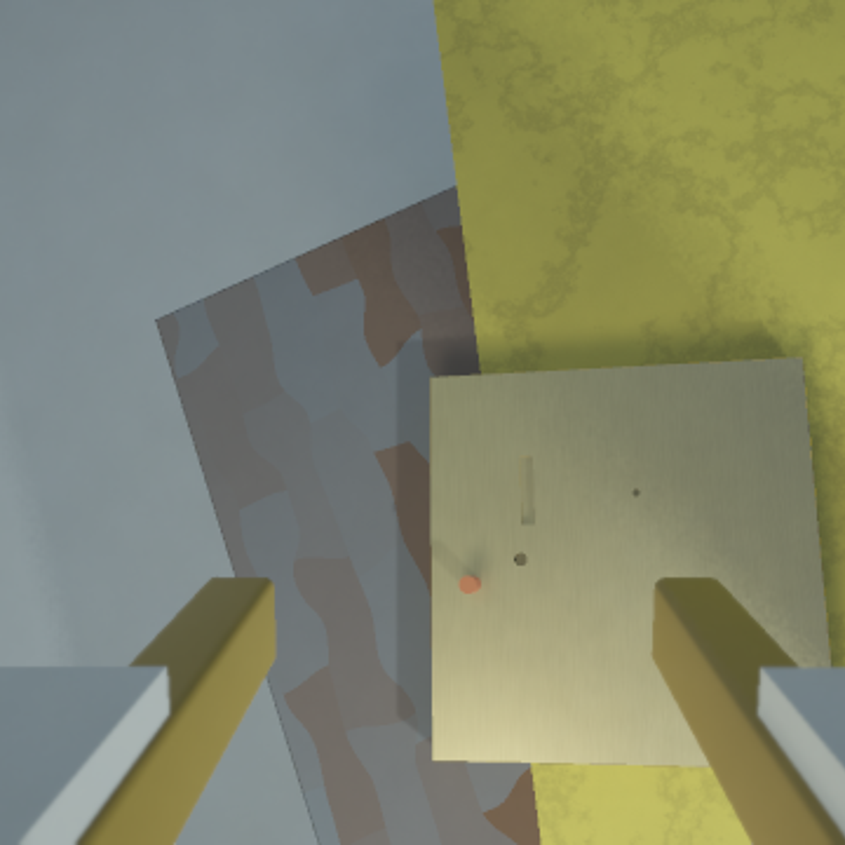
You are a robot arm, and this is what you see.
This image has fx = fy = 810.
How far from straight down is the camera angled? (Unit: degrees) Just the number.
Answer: 16
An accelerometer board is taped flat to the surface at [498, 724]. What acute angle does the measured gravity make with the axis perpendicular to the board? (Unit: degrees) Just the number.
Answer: 0
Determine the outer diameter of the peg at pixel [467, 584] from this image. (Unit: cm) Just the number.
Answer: 0.9
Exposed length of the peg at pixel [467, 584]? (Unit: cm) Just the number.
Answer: 1.9
